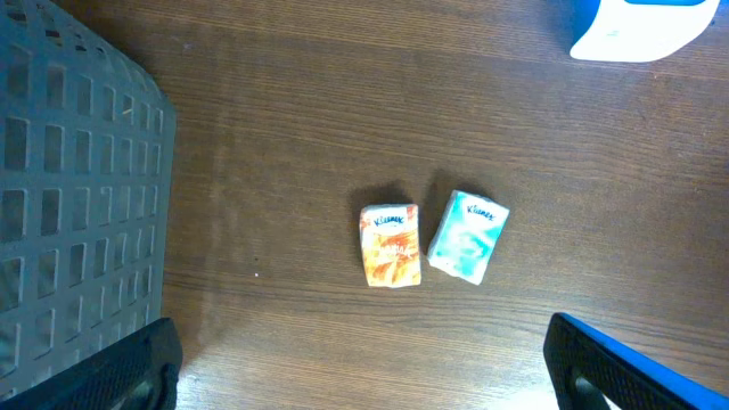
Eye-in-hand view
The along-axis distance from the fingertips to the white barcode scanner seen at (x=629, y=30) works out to 26.7 cm.
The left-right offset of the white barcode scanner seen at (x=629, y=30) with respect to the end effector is 21.9 cm to the right.
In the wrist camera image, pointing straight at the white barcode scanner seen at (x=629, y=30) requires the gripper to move up.
